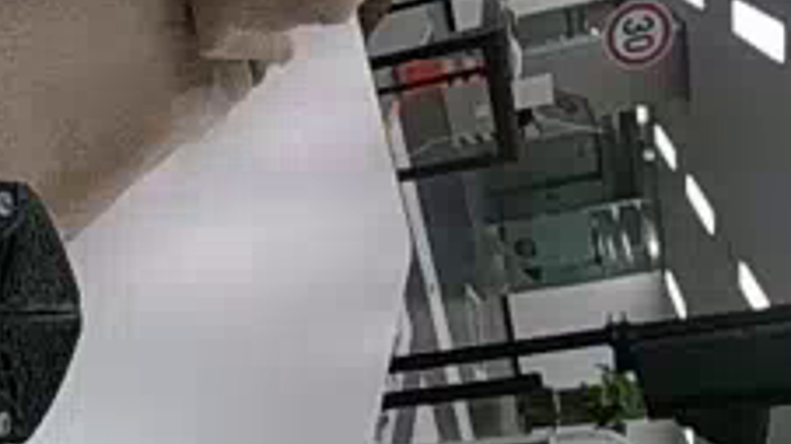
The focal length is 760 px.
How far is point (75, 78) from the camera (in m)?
0.29
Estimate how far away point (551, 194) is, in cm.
751.3
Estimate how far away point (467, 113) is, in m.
6.47
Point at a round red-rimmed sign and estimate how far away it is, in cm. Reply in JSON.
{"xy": [638, 36], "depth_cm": 539.3}
